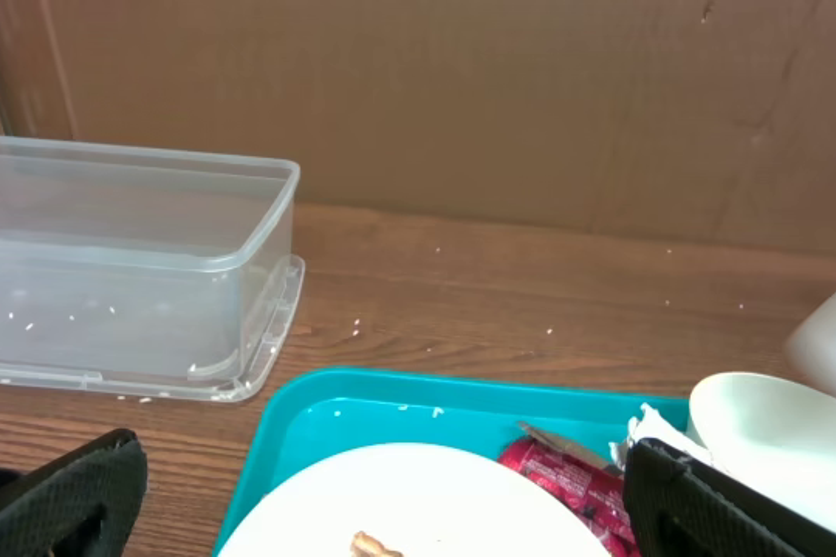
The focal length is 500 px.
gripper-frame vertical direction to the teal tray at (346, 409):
down
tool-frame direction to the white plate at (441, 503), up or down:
down
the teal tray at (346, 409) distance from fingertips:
241 millimeters
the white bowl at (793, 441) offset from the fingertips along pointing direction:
161 millimeters
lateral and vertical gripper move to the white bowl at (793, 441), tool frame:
right 250 millimeters; down 152 millimeters
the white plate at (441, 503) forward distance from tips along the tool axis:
112 millimeters
